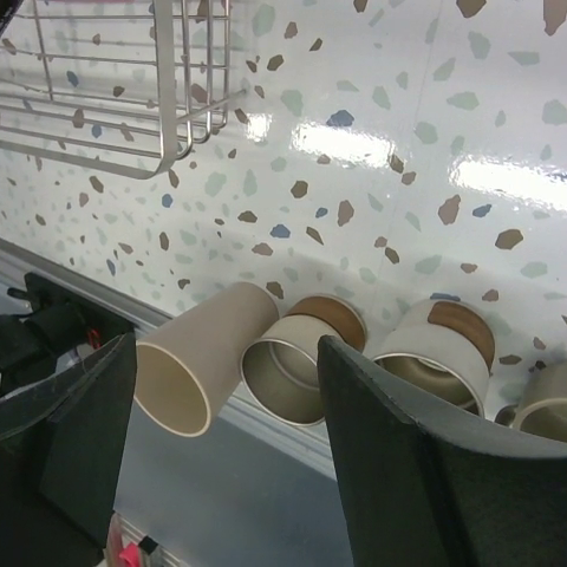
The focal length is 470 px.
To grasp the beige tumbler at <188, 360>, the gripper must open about 73 mm.
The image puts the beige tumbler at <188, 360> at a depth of 325 mm.
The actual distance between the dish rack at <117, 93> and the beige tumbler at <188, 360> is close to 252 mm.
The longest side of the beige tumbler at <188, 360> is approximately 139 mm.
